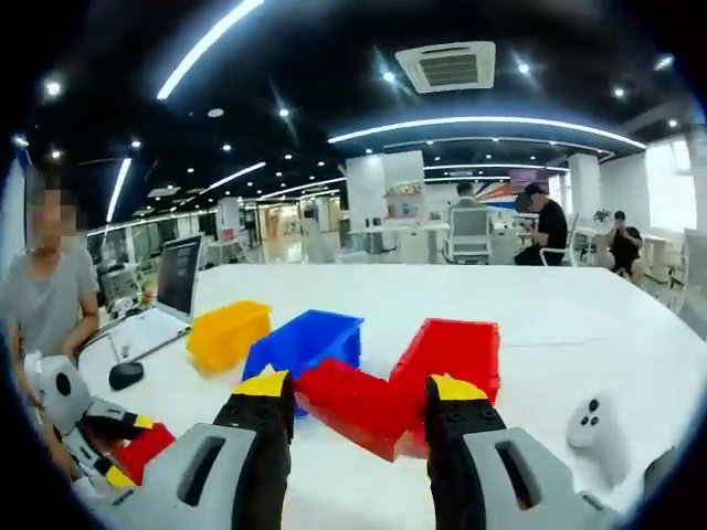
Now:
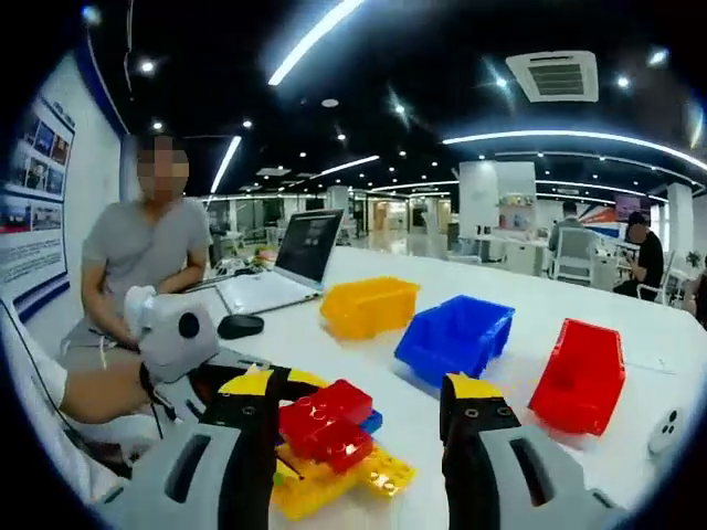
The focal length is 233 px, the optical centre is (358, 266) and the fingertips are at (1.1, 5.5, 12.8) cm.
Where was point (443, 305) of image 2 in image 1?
[288, 324]
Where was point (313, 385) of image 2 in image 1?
[148, 429]
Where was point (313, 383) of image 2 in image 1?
[148, 427]
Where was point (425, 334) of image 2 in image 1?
[268, 358]
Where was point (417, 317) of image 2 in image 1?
[257, 343]
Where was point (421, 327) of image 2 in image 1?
[263, 352]
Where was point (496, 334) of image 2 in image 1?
[340, 348]
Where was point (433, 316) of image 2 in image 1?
[276, 339]
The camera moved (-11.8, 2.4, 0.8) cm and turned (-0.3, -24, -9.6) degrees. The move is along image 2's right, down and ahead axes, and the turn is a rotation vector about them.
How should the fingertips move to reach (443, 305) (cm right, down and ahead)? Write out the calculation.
Same point in image 1: (288, 324)
Lens distortion: too large to triangulate
Depth ~ 35.7 cm
Right of the camera ~ 13.7 cm
Down from the camera ~ 6.3 cm
From the fingertips = (right, down, depth) - fingertips = (13.7, 6.3, 35.7) - (1.1, 5.5, 12.8) = (12.6, 0.8, 22.9) cm
Would the fingertips close on that exact spot? no
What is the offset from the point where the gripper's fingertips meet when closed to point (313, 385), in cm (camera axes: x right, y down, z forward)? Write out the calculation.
Same point in image 1: (148, 429)
Lens distortion: too large to triangulate
Depth ~ 17.5 cm
Right of the camera ~ -3.8 cm
Down from the camera ~ 10.0 cm
From the fingertips = (right, down, depth) - fingertips = (-3.8, 10.0, 17.5) - (1.1, 5.5, 12.8) = (-4.9, 4.5, 4.7) cm
Would the fingertips close on that exact spot? no
